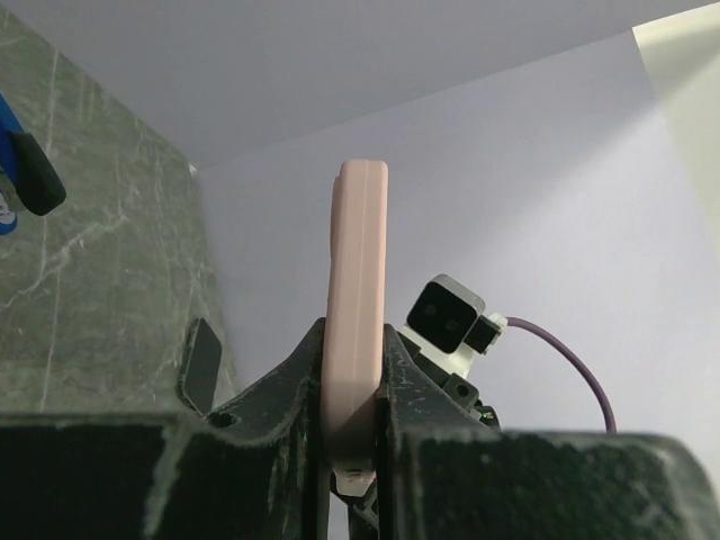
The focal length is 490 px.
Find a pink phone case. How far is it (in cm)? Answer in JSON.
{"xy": [358, 207], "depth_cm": 11.0}
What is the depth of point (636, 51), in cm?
90.8
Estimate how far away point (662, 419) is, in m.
0.799
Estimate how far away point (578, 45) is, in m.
0.917
